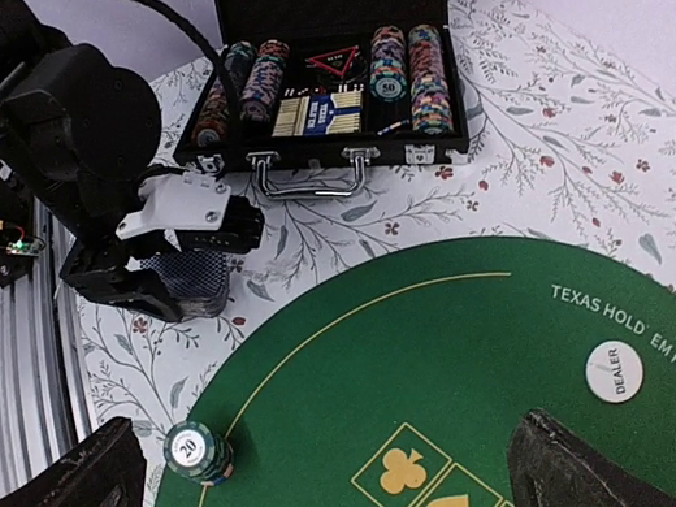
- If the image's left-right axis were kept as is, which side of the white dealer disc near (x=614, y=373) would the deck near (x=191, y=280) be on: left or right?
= left
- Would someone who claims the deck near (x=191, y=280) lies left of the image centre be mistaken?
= no
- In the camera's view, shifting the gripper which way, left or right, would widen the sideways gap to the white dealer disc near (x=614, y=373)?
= left
